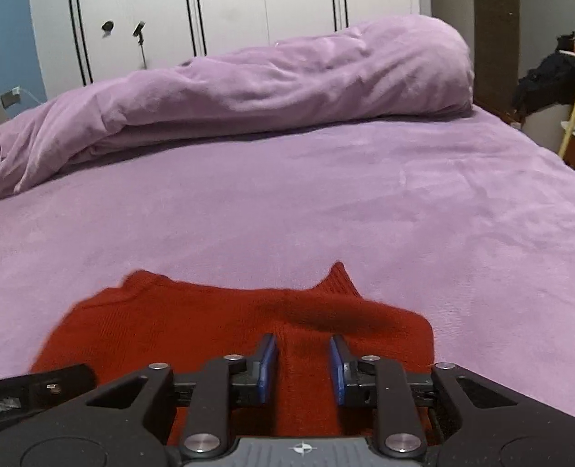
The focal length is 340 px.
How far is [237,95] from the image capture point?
0.556 metres

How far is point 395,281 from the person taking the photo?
0.230 metres

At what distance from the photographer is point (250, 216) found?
339 mm

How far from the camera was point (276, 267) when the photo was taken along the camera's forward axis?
265mm

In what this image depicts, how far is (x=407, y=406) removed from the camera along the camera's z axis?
2.57 inches

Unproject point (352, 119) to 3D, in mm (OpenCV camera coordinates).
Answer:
(114, -207, 584)

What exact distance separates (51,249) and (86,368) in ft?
0.993

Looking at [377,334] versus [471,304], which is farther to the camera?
[471,304]

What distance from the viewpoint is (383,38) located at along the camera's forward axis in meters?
0.574

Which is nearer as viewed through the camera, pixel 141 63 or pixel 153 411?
pixel 153 411

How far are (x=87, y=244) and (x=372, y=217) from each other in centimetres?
31.3

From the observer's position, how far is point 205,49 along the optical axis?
1.684 m

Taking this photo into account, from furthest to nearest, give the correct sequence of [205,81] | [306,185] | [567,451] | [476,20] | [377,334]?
[476,20], [205,81], [306,185], [377,334], [567,451]

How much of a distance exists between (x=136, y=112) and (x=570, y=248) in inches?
27.04

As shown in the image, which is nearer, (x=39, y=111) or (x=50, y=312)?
(x=50, y=312)

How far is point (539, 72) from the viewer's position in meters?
1.407

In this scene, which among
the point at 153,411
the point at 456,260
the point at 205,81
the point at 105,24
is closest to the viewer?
the point at 153,411

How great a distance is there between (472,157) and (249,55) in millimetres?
460

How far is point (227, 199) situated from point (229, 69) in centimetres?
33.2

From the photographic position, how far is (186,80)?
557 millimetres

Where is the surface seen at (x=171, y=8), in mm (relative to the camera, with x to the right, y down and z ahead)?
(-661, -1284, 1542)

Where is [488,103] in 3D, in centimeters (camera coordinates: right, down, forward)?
(180.6, -123.0, 255.7)
